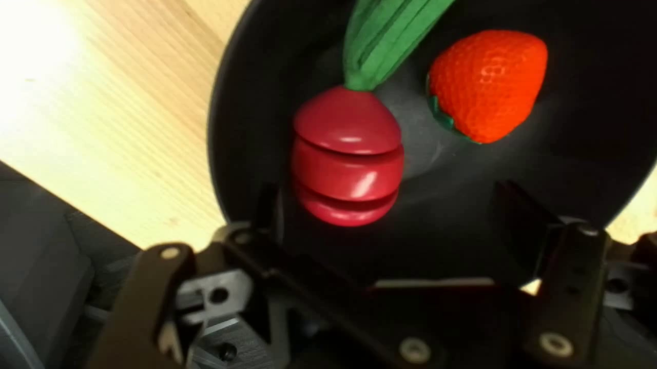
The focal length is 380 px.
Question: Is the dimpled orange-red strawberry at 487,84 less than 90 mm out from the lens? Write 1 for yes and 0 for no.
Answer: 0

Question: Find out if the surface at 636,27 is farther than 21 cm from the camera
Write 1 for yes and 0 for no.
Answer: 0

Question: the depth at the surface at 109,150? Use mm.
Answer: Looking through the camera, the surface at 109,150 is about 190 mm away.

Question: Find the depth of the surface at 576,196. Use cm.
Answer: The range from the camera to the surface at 576,196 is 17.3 cm.

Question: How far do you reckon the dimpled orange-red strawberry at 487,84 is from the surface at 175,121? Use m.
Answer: The straight-line distance between the dimpled orange-red strawberry at 487,84 and the surface at 175,121 is 0.144 m.

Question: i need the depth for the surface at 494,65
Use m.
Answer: The camera sees the surface at 494,65 at a depth of 0.144 m.

